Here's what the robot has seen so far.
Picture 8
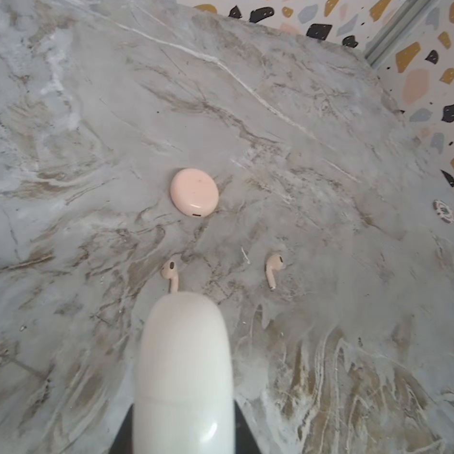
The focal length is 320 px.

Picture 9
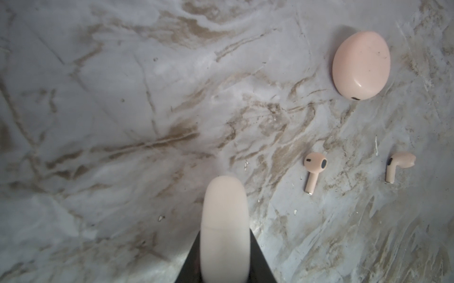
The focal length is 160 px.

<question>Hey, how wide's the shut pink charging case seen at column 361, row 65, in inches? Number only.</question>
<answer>1.9</answer>
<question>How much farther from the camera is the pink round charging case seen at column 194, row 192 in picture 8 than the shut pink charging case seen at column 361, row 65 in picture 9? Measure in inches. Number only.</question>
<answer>7.5</answer>
